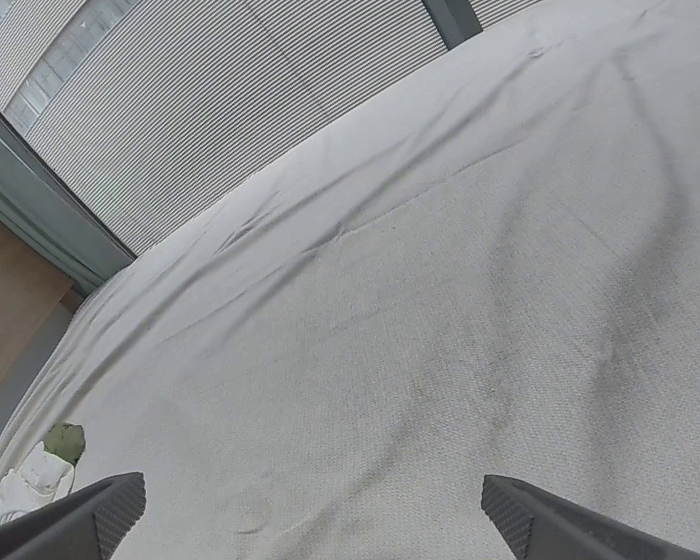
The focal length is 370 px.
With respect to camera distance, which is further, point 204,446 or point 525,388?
point 204,446

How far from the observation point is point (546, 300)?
22.5 centimetres

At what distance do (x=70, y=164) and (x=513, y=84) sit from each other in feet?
4.516

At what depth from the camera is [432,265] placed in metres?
0.314

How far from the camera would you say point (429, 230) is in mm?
351

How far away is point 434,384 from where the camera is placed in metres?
0.228

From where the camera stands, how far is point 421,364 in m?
0.245

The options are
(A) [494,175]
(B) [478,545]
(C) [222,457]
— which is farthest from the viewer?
(A) [494,175]

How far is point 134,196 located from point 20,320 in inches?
23.24

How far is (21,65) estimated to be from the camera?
861 millimetres

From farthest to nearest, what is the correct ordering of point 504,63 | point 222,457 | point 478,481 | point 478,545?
point 504,63 → point 222,457 → point 478,481 → point 478,545

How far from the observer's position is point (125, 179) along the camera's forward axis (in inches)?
44.69

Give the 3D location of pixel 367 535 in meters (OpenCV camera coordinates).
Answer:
(0.012, 0.138, 0.174)

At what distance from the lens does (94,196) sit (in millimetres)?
1153

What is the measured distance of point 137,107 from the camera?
3.330ft

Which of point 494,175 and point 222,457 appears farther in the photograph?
point 494,175

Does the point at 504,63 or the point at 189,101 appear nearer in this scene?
the point at 504,63

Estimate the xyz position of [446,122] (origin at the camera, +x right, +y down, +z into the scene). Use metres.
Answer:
(0.144, -0.231, 0.520)

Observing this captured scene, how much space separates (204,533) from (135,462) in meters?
0.167

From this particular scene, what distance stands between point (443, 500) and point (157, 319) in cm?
56.8

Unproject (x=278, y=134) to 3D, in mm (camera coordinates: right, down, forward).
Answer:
(-222, -462, 1115)

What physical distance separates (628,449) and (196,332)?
471 millimetres

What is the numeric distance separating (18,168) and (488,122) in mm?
1380
